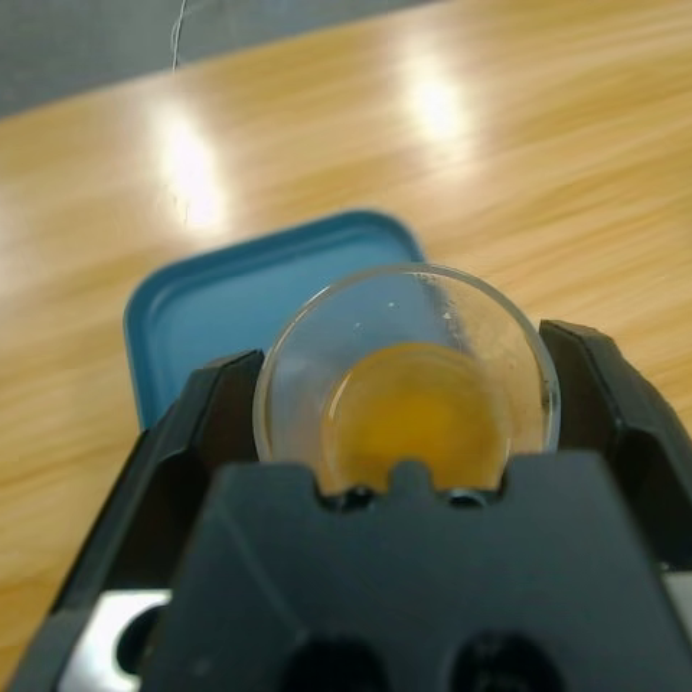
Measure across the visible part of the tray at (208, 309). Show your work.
True size ≈ 16.4 cm
Edge pixels: (129, 363), (376, 212)
Size in pixels = √((376 - 129)² + (363 - 212)²) = 289 px
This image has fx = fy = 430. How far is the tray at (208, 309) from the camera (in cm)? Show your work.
Distance from the camera = focal length · true size / size in pixels = 430 · 16.4 / 289 = 24.4 cm
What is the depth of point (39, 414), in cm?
23.2
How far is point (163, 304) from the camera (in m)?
0.25
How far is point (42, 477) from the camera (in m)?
0.22
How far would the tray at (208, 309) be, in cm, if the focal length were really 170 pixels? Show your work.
Distance from the camera = focal length · true size / size in pixels = 170 · 16.4 / 289 = 9.6 cm
